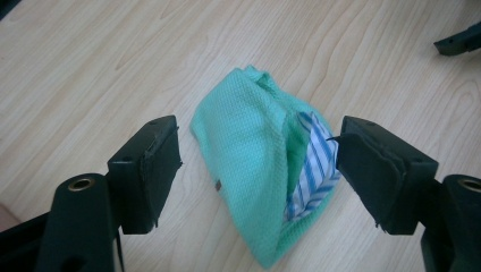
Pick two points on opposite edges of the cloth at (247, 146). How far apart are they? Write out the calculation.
Actual size ≈ 12.8 cm
Opposite edges: (202, 101), (318, 217)
Apparent size = sqrt((318 - 202)^2 + (217 - 101)^2) = 164 px
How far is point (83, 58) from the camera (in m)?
0.271
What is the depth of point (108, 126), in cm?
24.1
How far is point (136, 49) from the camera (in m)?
0.266
